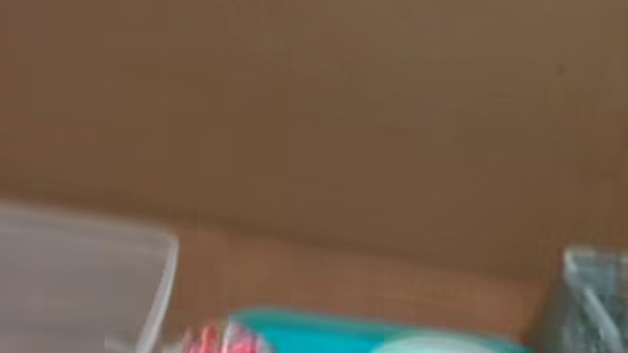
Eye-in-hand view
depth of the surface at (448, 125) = 651 mm.
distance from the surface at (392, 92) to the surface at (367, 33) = 63 mm.
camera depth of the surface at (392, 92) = 641 mm.
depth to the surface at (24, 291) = 508 mm.
